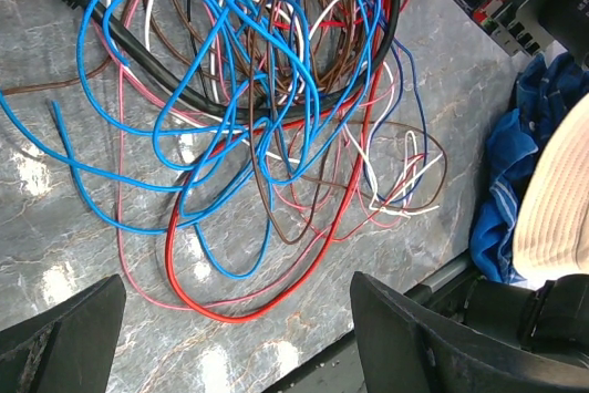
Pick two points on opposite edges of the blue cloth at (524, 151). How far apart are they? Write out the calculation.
Physical size ≈ 25.6 cm
Edges: (481, 271), (559, 56)
Apparent size = √((559 - 481)² + (271 - 56)²) = 229 px
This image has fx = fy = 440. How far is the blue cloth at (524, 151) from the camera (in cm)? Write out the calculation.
Depth = focal length × physical size / apparent size = 440 × 25.6 / 229 = 49.2 cm
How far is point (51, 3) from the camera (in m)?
0.158
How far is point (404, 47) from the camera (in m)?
0.315
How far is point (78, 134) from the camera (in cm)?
17.2
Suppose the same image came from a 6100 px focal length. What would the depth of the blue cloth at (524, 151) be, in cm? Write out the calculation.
Depth = focal length × physical size / apparent size = 6100 × 25.6 / 229 = 681.9 cm
